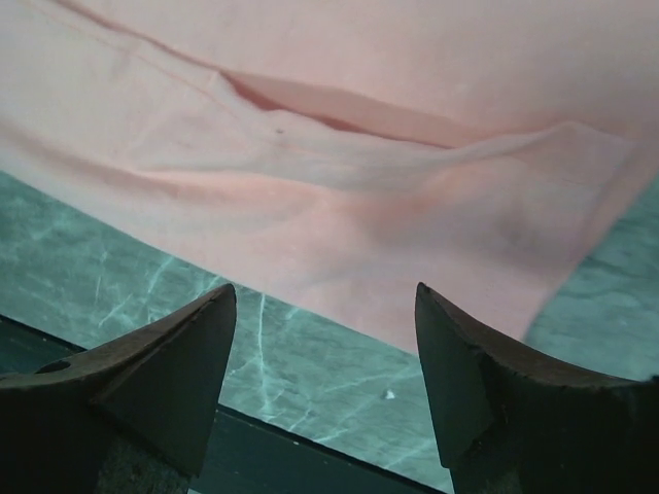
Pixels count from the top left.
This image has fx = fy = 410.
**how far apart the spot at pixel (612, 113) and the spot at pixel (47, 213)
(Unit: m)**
Approx. 0.315 m.

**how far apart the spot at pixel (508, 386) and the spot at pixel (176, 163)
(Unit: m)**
Approx. 0.202 m.

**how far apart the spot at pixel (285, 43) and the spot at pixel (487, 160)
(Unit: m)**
Approx. 0.104 m.

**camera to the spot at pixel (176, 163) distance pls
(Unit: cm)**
Approx. 21.9 cm.

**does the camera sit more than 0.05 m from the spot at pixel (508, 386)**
Yes.

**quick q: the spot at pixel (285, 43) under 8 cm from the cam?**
No.

